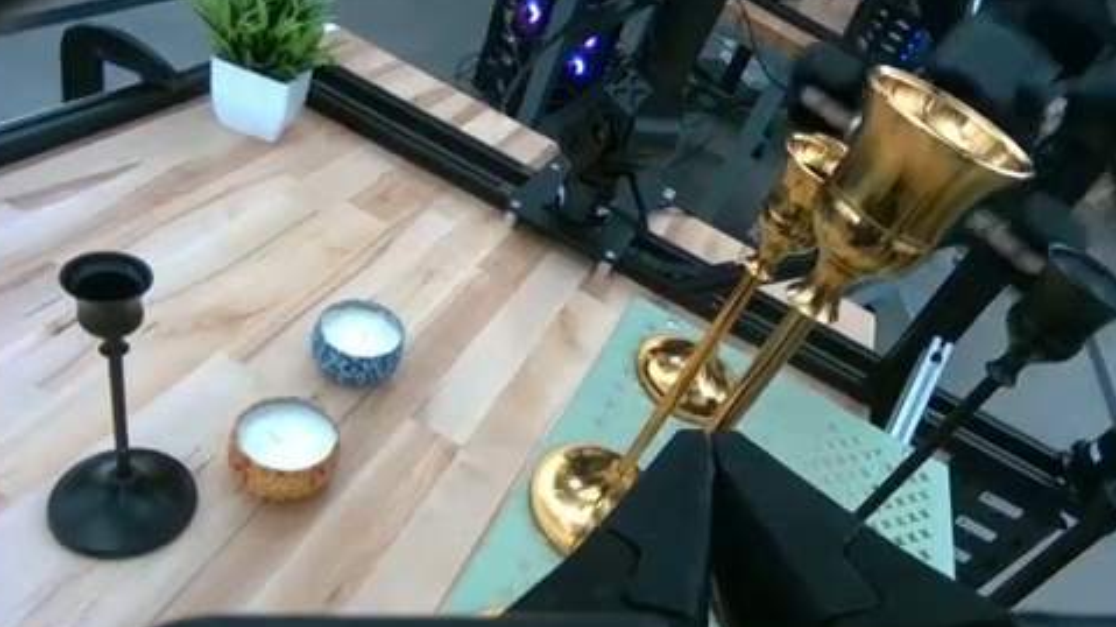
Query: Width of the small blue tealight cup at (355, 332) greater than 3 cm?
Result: Yes
